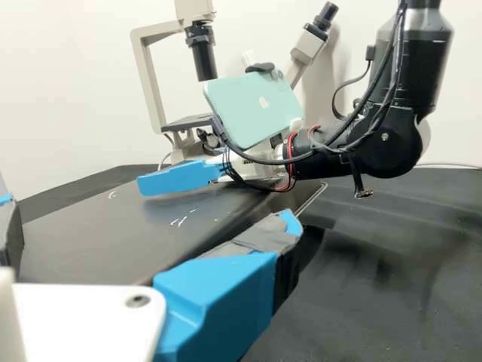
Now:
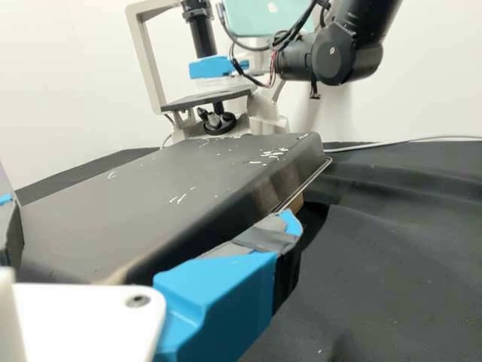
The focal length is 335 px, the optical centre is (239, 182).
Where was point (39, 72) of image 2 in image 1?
[41, 89]
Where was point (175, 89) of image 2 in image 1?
[175, 109]
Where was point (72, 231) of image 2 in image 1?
[74, 251]
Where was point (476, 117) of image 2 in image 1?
[466, 146]
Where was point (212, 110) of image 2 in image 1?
[211, 131]
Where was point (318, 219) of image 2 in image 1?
[314, 241]
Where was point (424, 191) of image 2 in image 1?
[416, 217]
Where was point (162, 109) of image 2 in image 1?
[162, 129]
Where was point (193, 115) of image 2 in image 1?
[192, 135]
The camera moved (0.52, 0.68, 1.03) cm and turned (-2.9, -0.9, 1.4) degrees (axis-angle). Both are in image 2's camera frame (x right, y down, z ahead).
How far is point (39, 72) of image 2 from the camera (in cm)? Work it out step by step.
Same point in image 1: (41, 89)
Lens distortion: small
Corrected for the turn = (41, 89) rotated by (2.9, 0.9, -1.4) degrees = (43, 76)
Shift in x = 43 - 39 = 4 px, too small to triangulate
Depth by eye ≈ 112.3 cm
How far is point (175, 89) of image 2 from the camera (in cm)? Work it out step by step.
Same point in image 1: (175, 109)
Lens distortion: small
Corrected for the turn = (175, 109) rotated by (2.9, 0.9, -1.4) degrees = (178, 93)
Shift in y = 93 - 89 = 4 px, too small to triangulate
Depth by eye ≈ 99.8 cm
